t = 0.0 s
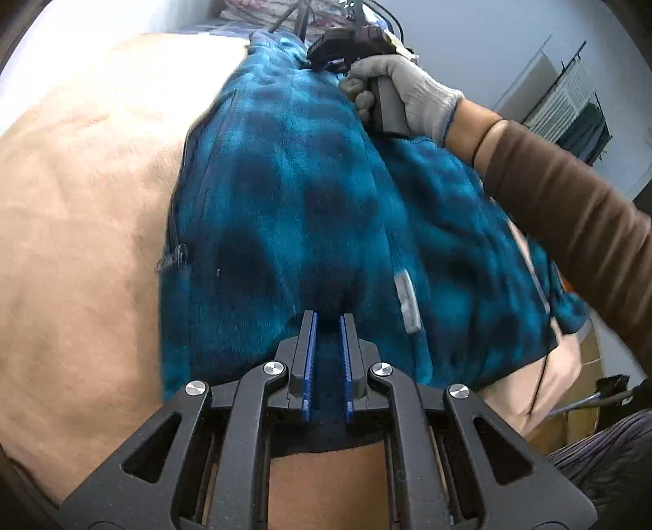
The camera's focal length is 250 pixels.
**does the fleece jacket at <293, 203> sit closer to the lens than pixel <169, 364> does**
No

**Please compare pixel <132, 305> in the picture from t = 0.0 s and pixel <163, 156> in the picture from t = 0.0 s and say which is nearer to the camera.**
Closer: pixel <132, 305> in the picture from t = 0.0 s

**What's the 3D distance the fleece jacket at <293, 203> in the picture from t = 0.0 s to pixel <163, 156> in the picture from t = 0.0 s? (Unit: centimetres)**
It comes to 10.9 cm.

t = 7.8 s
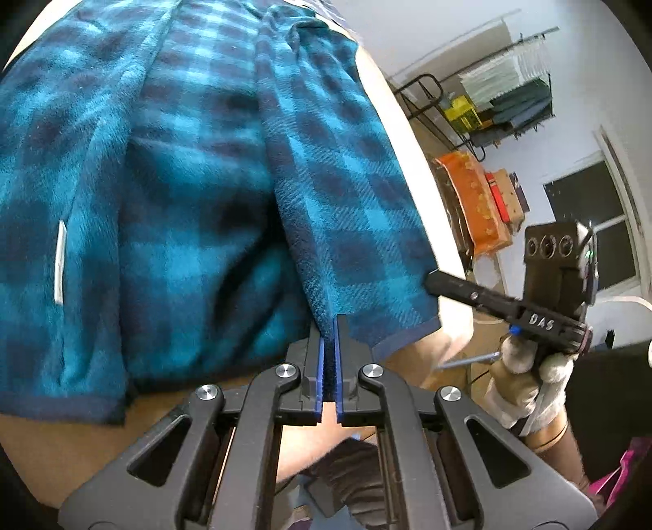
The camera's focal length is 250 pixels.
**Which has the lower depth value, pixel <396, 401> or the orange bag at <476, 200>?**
Pixel <396, 401> is nearer.

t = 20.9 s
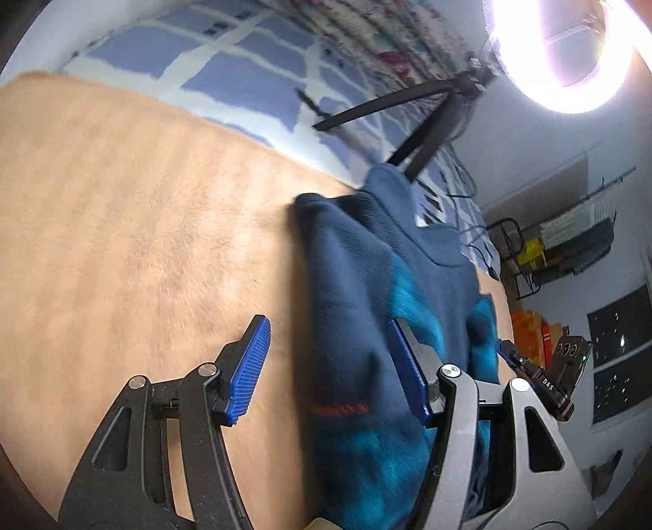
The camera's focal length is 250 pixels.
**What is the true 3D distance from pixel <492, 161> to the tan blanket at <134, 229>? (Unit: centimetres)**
~196.2 cm

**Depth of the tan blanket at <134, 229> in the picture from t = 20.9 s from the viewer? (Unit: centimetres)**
It's 9.3 cm away.

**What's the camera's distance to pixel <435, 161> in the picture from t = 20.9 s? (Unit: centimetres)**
Somewhere near 56.1 cm.

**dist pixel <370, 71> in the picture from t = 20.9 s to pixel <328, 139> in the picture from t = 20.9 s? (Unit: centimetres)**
Approximately 44.4 cm.

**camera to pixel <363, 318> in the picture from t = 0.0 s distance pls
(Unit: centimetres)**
Estimated at 11.8 cm.

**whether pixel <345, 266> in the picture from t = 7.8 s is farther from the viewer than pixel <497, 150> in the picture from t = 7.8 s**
No

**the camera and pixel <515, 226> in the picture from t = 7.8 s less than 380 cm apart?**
Yes

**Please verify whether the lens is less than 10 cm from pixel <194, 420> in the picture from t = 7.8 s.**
Yes

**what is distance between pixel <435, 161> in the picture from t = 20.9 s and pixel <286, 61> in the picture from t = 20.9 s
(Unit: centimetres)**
approx 43.2 cm

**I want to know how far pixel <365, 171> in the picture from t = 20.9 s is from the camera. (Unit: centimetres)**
Around 28.0 cm.

